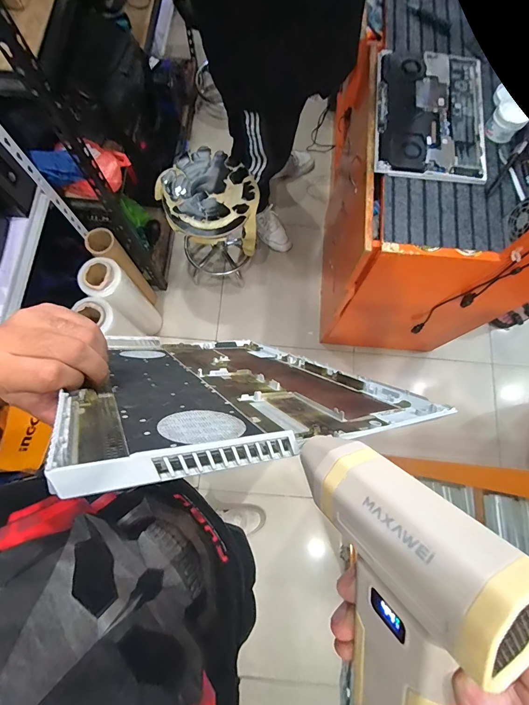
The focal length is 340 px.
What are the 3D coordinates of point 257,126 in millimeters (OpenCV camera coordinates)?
(-21, -693, 1034)

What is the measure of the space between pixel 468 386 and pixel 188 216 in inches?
52.15

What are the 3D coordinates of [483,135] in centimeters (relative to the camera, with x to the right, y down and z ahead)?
(52.5, -52.0, 80.8)

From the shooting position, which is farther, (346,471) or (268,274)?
(268,274)

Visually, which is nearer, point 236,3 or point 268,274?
point 236,3

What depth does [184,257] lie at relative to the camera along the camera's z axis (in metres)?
1.565

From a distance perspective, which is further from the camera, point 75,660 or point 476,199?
point 476,199

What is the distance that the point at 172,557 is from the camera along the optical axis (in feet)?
1.002

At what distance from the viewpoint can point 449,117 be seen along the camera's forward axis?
809 mm

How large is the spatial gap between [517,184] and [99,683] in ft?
3.580

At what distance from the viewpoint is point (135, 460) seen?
0.139 m

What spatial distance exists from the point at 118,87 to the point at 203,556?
113.4cm

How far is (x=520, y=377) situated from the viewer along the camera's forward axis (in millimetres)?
1582

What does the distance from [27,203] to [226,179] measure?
23.87 inches

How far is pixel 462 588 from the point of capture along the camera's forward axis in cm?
9.6

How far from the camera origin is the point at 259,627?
131.0 cm

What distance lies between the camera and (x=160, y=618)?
0.845 feet

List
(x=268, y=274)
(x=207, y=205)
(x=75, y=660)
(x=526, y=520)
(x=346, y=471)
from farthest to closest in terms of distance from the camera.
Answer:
(x=268, y=274) → (x=207, y=205) → (x=526, y=520) → (x=75, y=660) → (x=346, y=471)

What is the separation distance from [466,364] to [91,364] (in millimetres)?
1626

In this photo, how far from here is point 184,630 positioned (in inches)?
10.46

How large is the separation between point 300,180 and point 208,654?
1.858 meters

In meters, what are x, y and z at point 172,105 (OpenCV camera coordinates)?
(-0.418, -1.122, 1.529)

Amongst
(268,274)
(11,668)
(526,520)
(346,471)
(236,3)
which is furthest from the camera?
(268,274)
